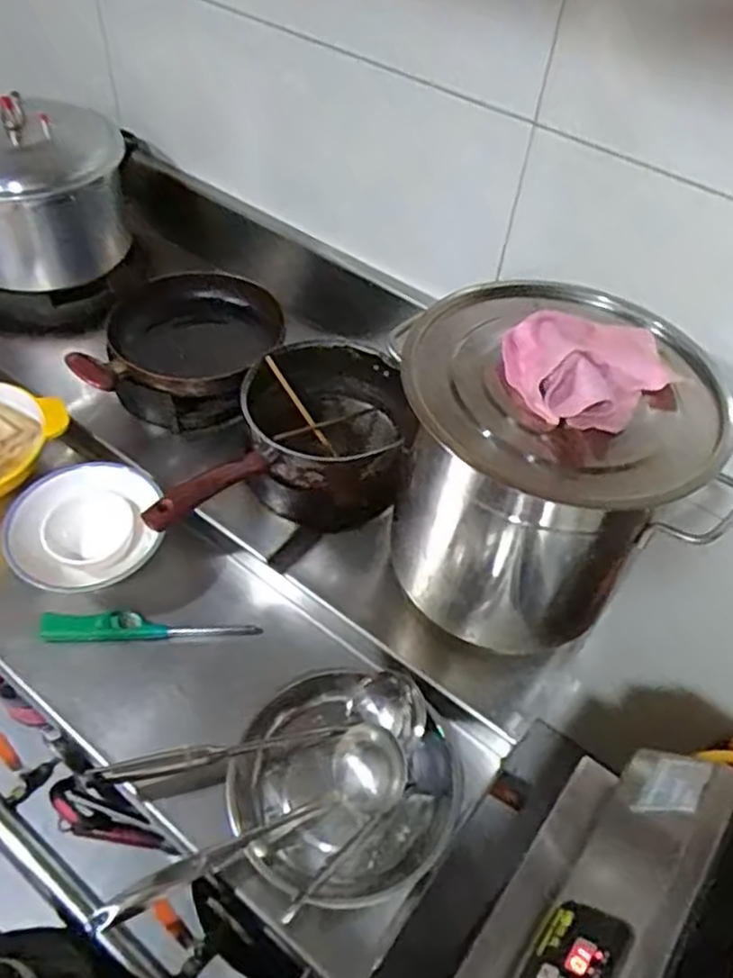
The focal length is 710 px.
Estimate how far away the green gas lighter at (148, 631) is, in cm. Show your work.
Opposite edges: (39, 632), (261, 628)
Physical size ≈ 28.0 cm
Size in pixels = √((261 - 39)² + (632 - 628)²) = 222 px
Depth = focal length · physical size / size in pixels = 710 · 28.0 / 222 = 89.5 cm
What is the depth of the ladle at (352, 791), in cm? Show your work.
Opposite edges: (89, 917), (406, 781)
Physical size ≈ 36.0 cm
Size in pixels = √((406 - 89)² + (917 - 781)²) = 345 px
Depth = focal length · physical size / size in pixels = 710 · 36.0 / 345 = 74.1 cm
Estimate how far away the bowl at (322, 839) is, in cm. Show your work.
Opposite edges: (342, 670), (342, 910)
Physical size ≈ 26.4 cm
Size in pixels = 910 - 670 = 240 px
Depth = focal length · physical size / size in pixels = 710 · 26.4 / 240 = 78.1 cm
